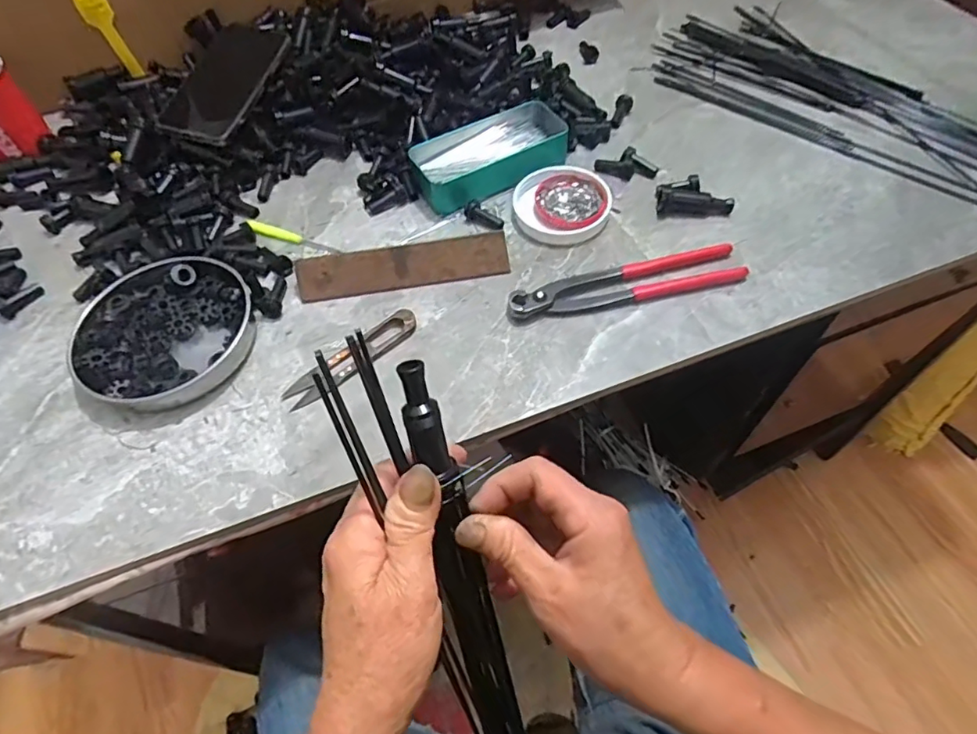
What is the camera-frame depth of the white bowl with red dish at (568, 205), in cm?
52.0
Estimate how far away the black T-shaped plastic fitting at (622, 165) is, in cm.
55.2
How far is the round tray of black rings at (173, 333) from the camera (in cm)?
45.5
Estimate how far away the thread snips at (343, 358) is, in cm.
44.1
